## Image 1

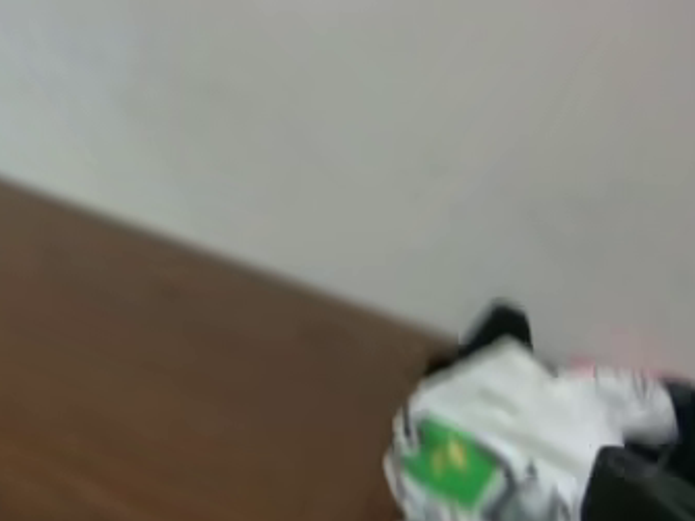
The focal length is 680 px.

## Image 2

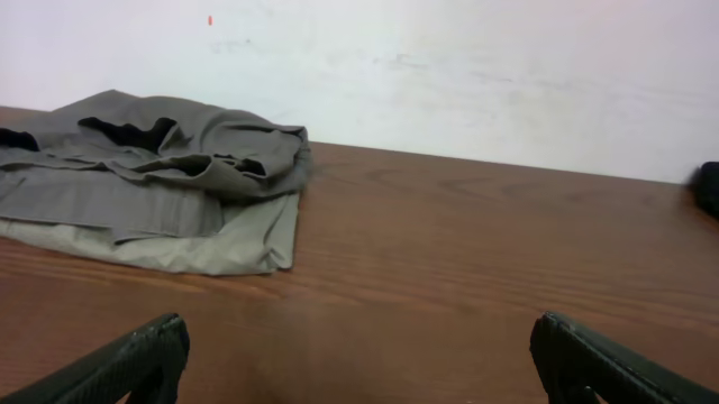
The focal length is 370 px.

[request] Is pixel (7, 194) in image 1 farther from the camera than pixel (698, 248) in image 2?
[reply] yes
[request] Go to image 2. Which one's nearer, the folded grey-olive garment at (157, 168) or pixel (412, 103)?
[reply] the folded grey-olive garment at (157, 168)
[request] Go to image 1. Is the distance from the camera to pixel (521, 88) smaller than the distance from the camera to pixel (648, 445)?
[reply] no
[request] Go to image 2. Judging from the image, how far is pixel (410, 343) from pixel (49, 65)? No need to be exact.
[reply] 26 inches
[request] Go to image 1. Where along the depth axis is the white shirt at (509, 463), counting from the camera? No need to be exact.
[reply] 15 inches
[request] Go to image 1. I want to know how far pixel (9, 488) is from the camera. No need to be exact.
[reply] 12 inches
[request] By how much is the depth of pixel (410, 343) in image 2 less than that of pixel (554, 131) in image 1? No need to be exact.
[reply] 11 inches
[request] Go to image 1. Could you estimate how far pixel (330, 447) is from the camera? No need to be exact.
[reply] 17 inches
